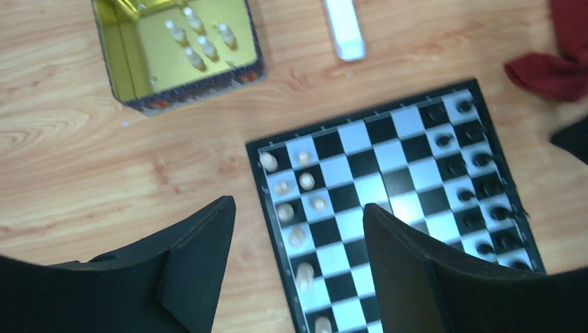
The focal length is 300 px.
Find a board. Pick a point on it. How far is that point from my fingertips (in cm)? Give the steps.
Where the fingertips would meet: pixel (297, 206), depth ~ 14.9 cm
Board: pixel (407, 155), depth ~ 34.3 cm
Ahead = object depth - fingertip depth = 34.3 - 14.9 = 19.4 cm
Right of the fingertips ~ 12.5 cm
Down from the fingertips ~ -3.4 cm
Distance = sqrt(ahead**2 + right**2 + down**2) = sqrt(19.4**2 + 12.5**2 + (-3.4)**2) = 23.3 cm
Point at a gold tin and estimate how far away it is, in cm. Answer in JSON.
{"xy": [164, 78], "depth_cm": 38.0}
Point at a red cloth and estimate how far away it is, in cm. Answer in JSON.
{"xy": [552, 75], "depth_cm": 34.3}
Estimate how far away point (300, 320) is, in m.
0.333
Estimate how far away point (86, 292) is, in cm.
4.9
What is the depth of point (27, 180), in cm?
37.7
